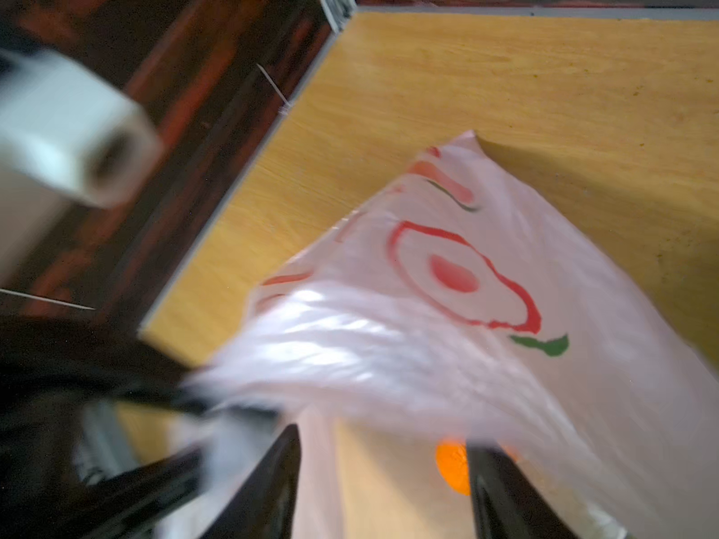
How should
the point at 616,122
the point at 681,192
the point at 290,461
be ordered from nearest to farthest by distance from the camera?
1. the point at 290,461
2. the point at 681,192
3. the point at 616,122

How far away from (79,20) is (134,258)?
29.0 centimetres

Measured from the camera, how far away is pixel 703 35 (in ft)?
0.881

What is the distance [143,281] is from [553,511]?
617 millimetres

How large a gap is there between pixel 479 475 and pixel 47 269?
1.898 ft

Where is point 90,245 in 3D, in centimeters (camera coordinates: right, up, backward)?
(-38.4, 3.3, -46.1)

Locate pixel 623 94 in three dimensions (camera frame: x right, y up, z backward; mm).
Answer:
(267, 167, -285)

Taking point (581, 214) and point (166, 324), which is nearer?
point (581, 214)

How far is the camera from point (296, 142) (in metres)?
0.475

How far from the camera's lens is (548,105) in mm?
315

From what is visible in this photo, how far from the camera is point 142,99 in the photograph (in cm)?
43.6

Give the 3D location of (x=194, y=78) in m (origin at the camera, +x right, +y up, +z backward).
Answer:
(-0.246, 0.269, -0.468)

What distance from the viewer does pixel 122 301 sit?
519 mm

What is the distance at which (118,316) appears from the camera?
0.524 m

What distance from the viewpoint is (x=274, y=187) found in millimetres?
462

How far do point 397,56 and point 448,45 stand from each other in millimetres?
77

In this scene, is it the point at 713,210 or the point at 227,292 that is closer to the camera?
the point at 713,210

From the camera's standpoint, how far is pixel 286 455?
82 millimetres

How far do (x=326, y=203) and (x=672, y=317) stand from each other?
0.361 metres

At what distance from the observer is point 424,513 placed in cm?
24.7

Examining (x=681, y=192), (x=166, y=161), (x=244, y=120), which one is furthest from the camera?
(x=244, y=120)

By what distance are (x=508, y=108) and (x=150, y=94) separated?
0.476 metres

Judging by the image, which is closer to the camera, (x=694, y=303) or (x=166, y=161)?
(x=694, y=303)
